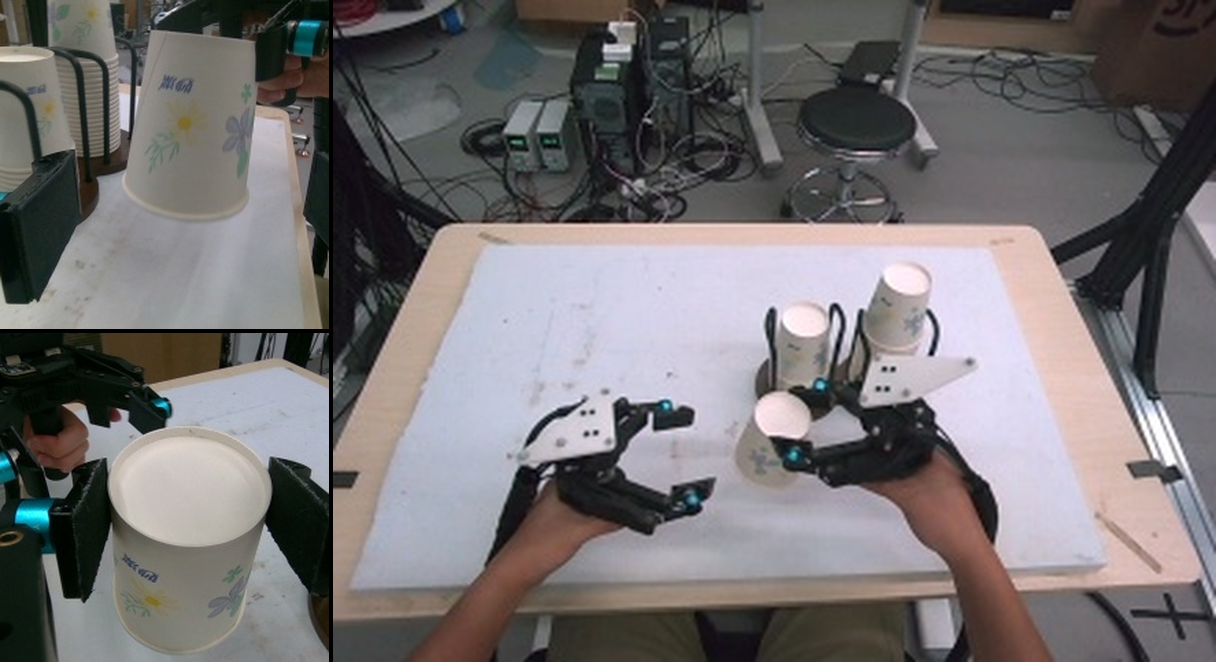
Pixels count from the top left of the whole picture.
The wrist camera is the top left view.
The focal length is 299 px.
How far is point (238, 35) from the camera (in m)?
0.200
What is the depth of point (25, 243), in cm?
6.0
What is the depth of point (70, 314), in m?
0.192
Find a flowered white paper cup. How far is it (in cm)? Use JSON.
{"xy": [191, 131], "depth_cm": 13.2}
